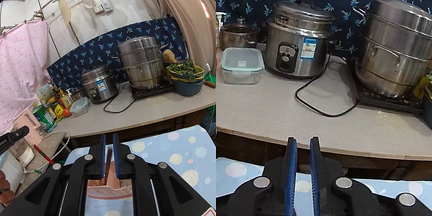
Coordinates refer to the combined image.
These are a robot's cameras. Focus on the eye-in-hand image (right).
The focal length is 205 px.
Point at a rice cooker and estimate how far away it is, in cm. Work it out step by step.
Position in the image: (300, 47)
Endpoints: (266, 38), (330, 43)
Apparent span = √((330 - 266)² + (43 - 38)²) = 64 px
Actual span ≈ 23.1 cm
Depth = focal length × actual span / apparent span = 205 × 23.1 / 64 = 74.0 cm
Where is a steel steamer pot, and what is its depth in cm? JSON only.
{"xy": [398, 53], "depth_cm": 58.1}
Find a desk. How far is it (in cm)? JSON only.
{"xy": [269, 112], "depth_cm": 56.6}
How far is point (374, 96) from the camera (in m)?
0.677
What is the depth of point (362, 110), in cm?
66.9
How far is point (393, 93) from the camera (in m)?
0.668
